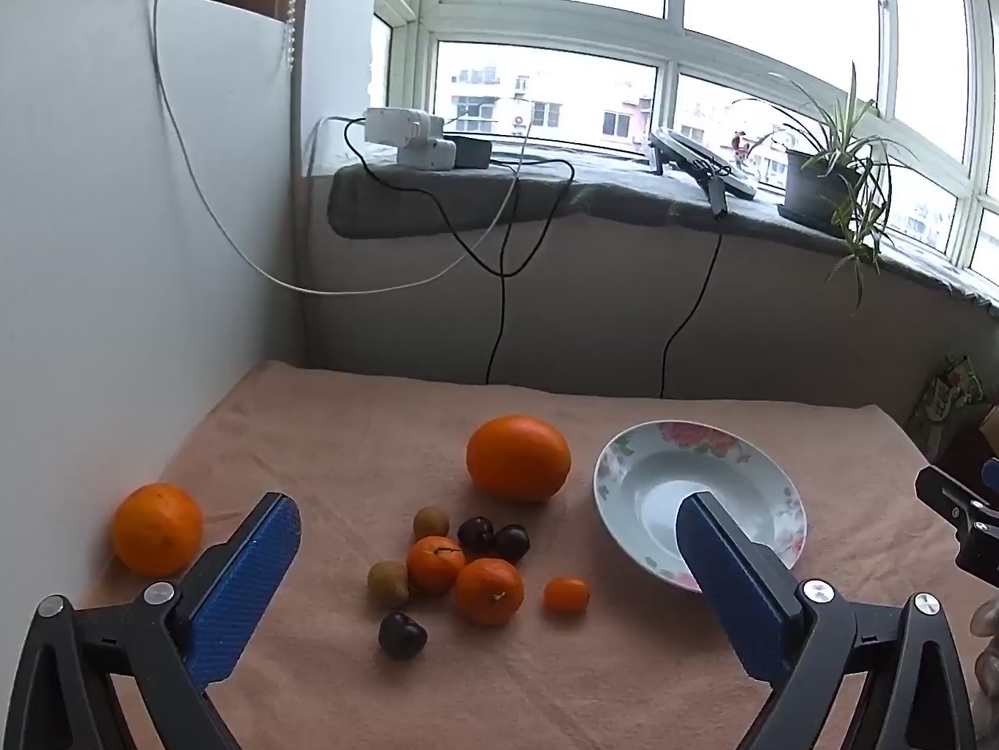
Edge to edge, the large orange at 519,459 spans 7.5 centimetres.
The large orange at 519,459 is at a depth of 30.4 centimetres.
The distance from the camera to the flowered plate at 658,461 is 35.3 centimetres.
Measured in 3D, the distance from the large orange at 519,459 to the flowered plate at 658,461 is 13.2 centimetres.
